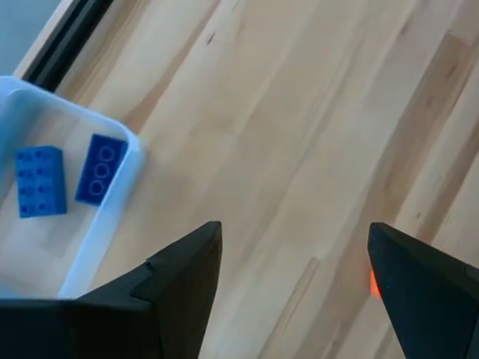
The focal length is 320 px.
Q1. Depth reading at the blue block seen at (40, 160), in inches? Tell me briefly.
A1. It's roughly 11.6 inches from the lens.

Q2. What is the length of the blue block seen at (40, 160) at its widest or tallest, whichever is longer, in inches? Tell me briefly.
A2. Around 2.5 inches long.

